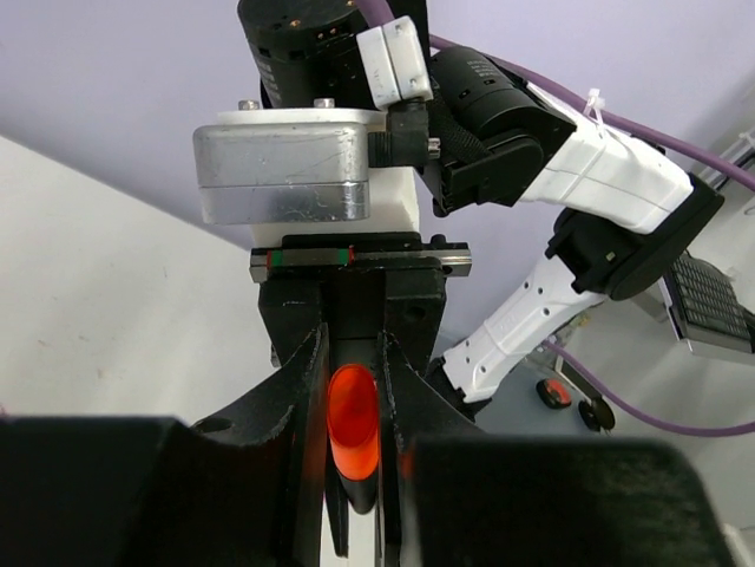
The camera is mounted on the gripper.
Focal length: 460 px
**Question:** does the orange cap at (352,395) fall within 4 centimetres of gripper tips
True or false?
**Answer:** True.

